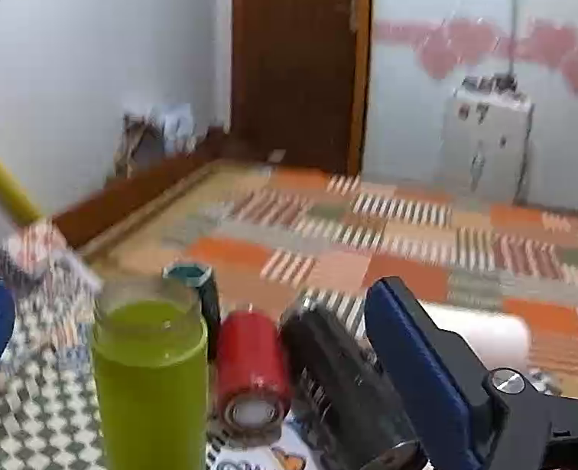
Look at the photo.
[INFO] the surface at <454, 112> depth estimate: 69.8 inches
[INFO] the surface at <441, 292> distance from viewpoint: 37.3 inches
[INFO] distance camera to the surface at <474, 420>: 3.2 inches
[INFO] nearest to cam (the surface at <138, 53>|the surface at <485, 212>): the surface at <485, 212>
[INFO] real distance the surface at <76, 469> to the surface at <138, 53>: 82.6 inches
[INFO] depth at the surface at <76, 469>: 12.0 inches
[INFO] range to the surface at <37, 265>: 30.0 inches
